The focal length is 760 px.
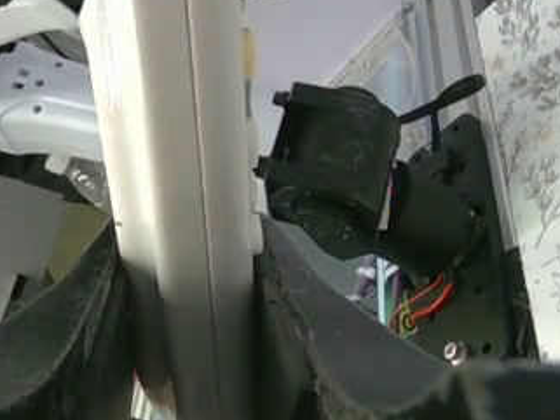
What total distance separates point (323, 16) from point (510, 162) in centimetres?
31.5

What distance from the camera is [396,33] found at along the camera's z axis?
0.732m

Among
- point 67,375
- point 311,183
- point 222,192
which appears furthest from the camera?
point 311,183

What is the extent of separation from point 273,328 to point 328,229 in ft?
1.161

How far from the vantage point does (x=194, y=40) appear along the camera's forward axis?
8.9 centimetres

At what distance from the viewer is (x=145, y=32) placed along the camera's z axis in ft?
0.286

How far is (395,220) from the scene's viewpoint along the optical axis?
18.70 inches

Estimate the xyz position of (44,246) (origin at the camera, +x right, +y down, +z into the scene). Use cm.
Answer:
(-75.3, 11.6, 235.8)

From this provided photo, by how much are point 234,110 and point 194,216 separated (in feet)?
0.051

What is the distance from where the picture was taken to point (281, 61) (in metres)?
0.808

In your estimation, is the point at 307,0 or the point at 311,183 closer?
the point at 311,183

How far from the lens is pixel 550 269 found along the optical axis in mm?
443

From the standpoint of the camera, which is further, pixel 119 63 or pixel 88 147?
pixel 88 147

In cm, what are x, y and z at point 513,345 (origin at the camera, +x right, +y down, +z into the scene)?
(12.7, 7.4, 44.1)

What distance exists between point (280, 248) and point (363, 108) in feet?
1.112

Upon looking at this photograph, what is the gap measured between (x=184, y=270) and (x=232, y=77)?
0.028 meters

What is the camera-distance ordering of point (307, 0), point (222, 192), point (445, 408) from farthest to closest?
point (307, 0)
point (222, 192)
point (445, 408)

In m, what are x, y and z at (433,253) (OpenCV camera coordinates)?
(0.094, 0.026, 0.487)

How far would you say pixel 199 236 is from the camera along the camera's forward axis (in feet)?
0.337

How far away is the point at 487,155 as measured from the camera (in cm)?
53.2

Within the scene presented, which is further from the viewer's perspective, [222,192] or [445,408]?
[222,192]

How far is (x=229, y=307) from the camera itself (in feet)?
0.356

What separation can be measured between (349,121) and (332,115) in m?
0.011
